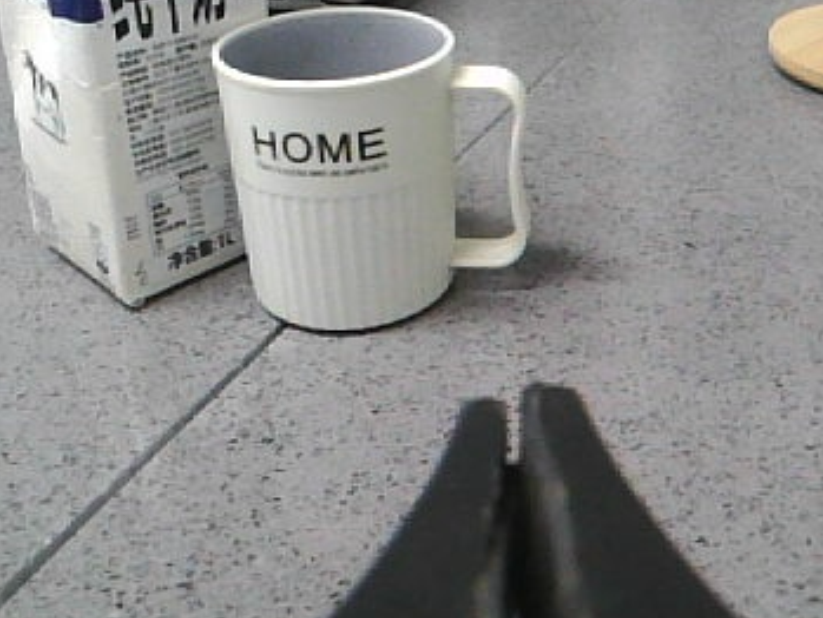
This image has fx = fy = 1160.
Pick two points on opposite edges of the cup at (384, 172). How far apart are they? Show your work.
True size ≈ 11.4 cm
Edges: (355, 8), (410, 315)
Apparent size = √((410 − 355)² + (315 − 8)²) = 312 px
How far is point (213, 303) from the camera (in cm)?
43.1
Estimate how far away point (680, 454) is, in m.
0.347
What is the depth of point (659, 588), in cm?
7.8
